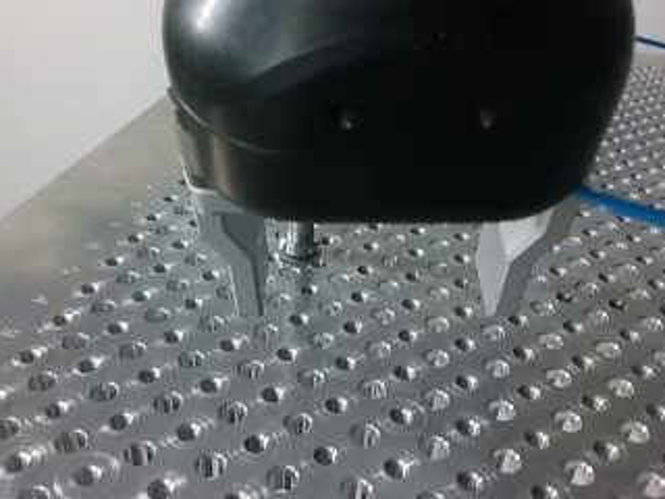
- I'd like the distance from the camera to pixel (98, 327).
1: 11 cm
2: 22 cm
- 2
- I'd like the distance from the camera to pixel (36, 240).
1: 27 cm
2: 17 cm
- 1
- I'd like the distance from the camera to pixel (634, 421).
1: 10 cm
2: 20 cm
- 2
